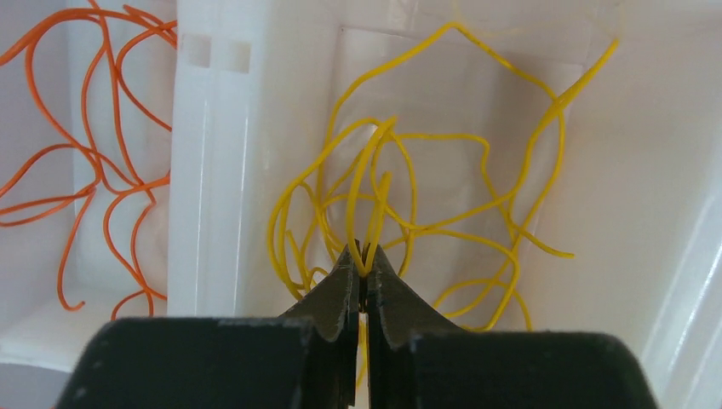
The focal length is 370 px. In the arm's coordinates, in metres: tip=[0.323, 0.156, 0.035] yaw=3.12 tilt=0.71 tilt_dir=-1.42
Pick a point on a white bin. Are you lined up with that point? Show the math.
White bin: at (213, 170)
Where the gripper would land if lowered straight down: (370, 238)
Gap right in the image ≈ -0.028 m
Gap up in the image ≈ 0.037 m
Image right, in the arm's axes = (cos(yaw), sin(yaw)) = (cos(3.12), sin(3.12)) = (-1.000, 0.022)
Image up, in the arm's axes = (-sin(yaw), cos(yaw)) = (-0.022, -1.000)
Move = gap right × image right + gap up × image up = -0.028 × (-1.000, 0.022) + 0.037 × (-0.022, -1.000) = (0.027, -0.038) m
Target = tip + move = (0.323, 0.156) + (0.027, -0.038) = (0.350, 0.118) m
Length of the move = √(0.027² + (-0.038)²) = 0.047 m
Lined up (within 0.02 m)? 0.047 ≥ 0.02, so no
